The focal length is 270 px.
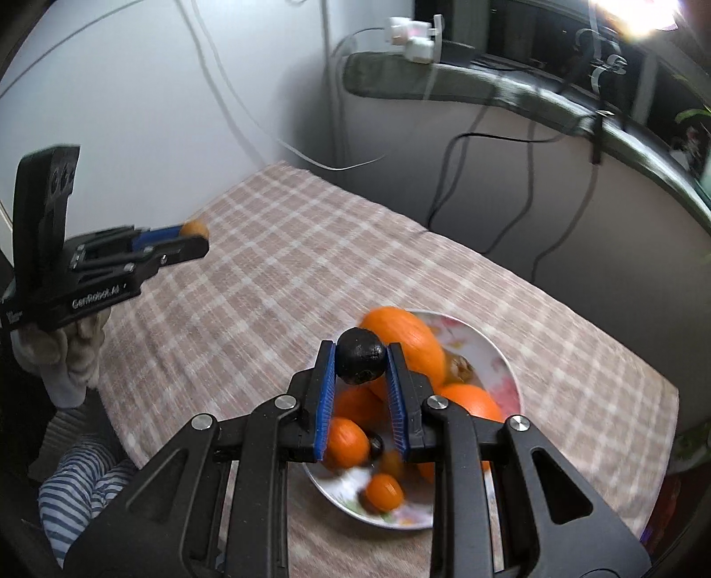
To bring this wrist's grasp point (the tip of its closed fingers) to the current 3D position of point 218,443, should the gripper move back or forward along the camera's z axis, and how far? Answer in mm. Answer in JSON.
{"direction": "back", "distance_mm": 71}

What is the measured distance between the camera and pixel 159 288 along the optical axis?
30.0cm

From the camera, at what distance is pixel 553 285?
0.387 metres

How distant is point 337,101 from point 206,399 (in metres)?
0.558

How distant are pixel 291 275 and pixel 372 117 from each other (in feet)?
1.140

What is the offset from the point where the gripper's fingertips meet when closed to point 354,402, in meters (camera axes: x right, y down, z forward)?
(-0.003, 0.051, 0.056)

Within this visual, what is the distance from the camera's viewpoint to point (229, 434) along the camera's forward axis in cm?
6.2

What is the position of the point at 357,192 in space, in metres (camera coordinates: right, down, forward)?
(0.000, -0.205, 0.612)

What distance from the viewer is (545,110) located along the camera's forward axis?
238mm

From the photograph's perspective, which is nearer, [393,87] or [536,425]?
[536,425]

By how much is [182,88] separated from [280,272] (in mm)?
322

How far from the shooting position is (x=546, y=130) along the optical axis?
254 mm

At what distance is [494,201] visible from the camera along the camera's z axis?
0.390 metres

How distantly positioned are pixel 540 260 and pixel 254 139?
539mm

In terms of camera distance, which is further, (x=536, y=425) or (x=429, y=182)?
(x=429, y=182)

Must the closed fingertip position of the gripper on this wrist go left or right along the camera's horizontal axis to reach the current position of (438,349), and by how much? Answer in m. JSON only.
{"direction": "right", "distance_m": 0.051}

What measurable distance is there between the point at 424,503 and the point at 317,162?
616mm

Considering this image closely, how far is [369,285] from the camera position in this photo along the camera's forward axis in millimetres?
296

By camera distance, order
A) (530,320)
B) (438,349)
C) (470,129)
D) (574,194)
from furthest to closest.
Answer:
(470,129) → (574,194) → (530,320) → (438,349)

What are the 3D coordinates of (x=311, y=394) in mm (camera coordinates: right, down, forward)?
(-15, 36, 81)

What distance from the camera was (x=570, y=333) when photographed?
240mm

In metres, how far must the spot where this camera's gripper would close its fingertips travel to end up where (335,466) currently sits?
0.088

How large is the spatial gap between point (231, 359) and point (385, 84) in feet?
1.527

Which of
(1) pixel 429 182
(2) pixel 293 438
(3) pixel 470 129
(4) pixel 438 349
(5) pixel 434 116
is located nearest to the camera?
(2) pixel 293 438

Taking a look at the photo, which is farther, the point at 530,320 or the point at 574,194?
the point at 574,194

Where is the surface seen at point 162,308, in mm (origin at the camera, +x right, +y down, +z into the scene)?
(-246, 35, 280)

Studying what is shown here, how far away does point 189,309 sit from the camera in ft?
0.914
